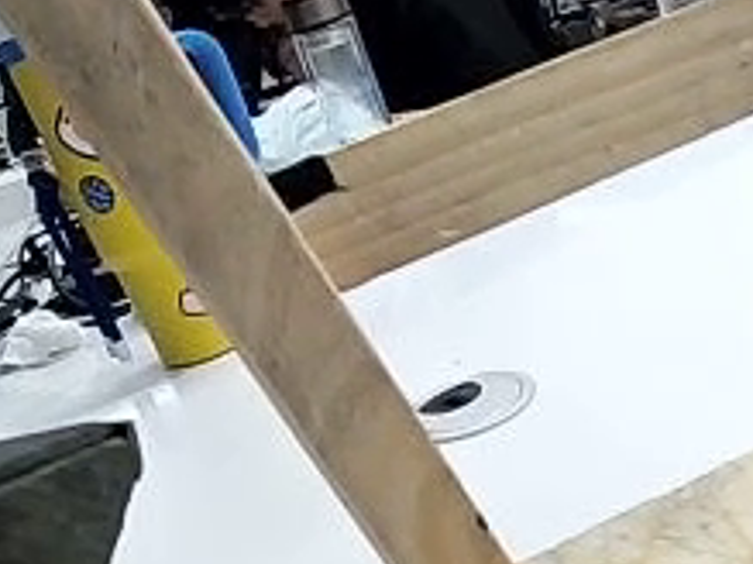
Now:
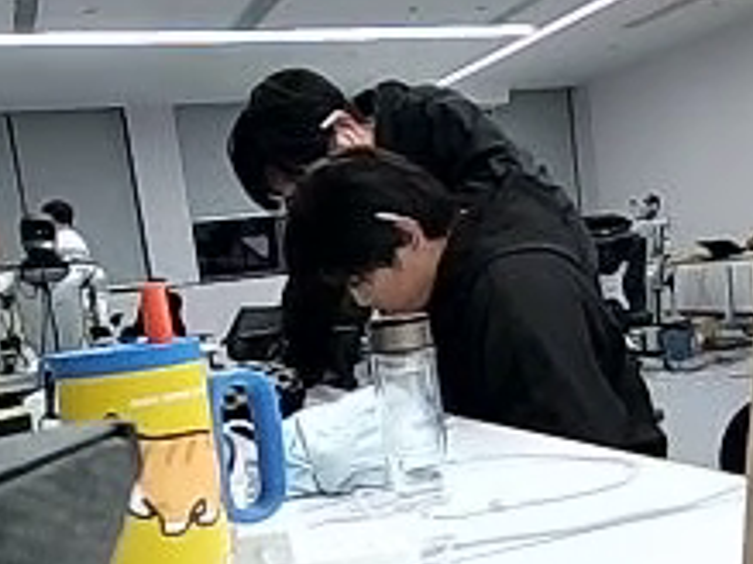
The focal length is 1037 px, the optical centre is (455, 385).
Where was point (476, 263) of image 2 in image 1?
out of view
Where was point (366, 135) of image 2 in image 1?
out of view
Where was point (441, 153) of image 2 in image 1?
out of view
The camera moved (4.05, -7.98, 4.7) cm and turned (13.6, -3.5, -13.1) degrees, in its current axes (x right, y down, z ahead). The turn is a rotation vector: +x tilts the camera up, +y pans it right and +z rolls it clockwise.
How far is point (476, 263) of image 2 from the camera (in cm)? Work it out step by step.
Match in image 1: out of view, so can't triangulate
Depth ≈ 149.3 cm
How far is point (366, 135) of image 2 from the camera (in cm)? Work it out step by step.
Match in image 1: out of view, so can't triangulate
Depth ≈ 173.1 cm
